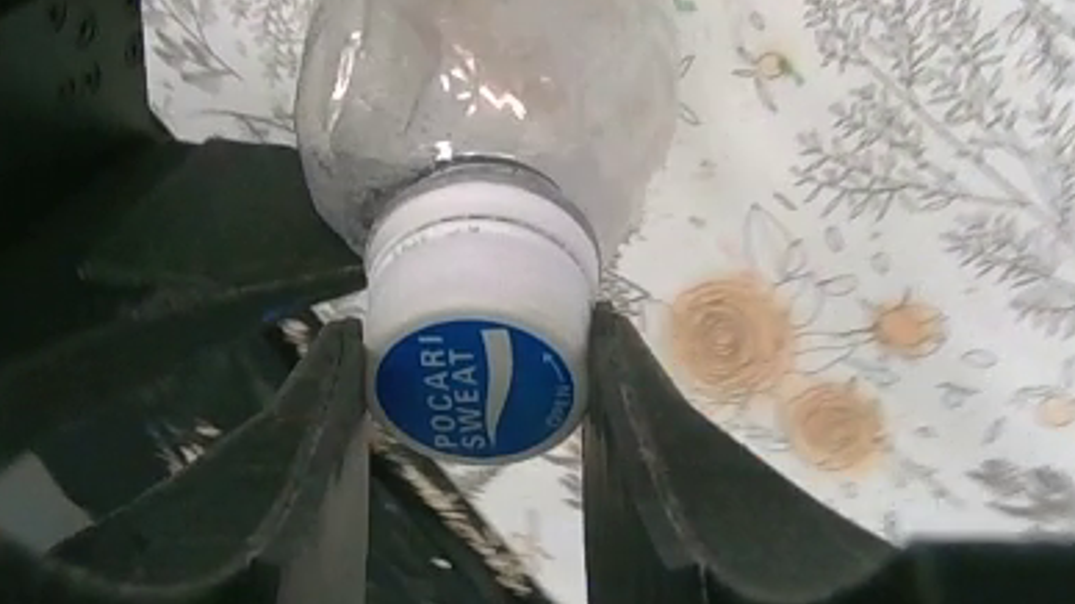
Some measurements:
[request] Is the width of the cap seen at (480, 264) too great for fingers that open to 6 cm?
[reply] nope
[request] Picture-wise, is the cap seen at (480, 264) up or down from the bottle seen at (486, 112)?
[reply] down
